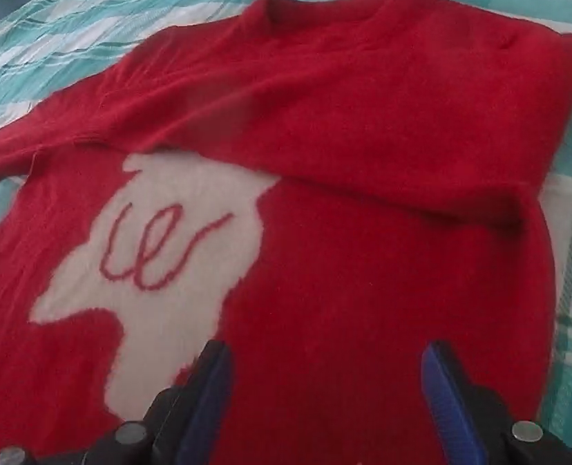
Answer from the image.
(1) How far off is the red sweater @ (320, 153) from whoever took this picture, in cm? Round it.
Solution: Around 21 cm.
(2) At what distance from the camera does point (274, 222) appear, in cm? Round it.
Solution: Looks like 20 cm.
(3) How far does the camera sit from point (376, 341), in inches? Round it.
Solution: Looks like 6 in.
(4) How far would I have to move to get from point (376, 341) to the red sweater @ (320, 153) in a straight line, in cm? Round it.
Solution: Close to 10 cm.
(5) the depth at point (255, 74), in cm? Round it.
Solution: Approximately 27 cm.
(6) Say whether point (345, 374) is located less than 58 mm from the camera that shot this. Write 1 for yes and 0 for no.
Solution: 0
